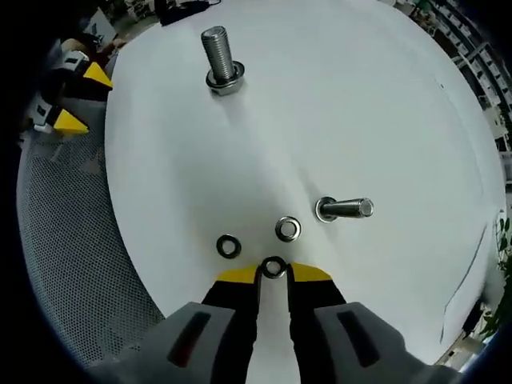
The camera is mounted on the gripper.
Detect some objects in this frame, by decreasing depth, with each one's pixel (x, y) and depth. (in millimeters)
1. silver metal bolt: [225, 77]; 122 mm
2. silver metal bolt: [327, 209]; 112 mm

